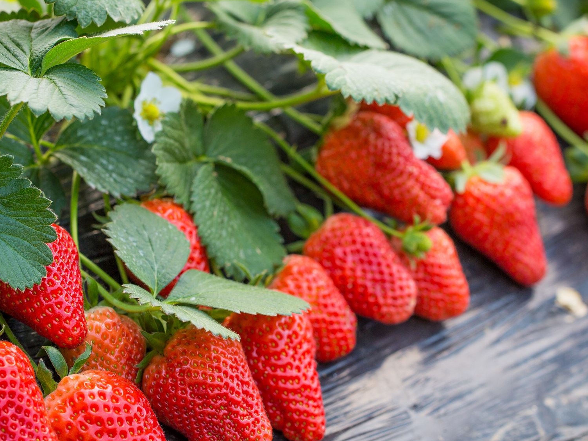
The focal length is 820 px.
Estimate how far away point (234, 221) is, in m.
0.317
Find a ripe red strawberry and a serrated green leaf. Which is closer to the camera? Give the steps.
Ripe red strawberry: at (210, 398), depth ≈ 26.8 cm
Serrated green leaf: at (388, 81), depth ≈ 29.6 cm
Compare the depths: 26.8 < 29.6
Closer to the camera: ripe red strawberry
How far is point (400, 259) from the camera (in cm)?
34.9
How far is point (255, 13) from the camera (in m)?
0.340
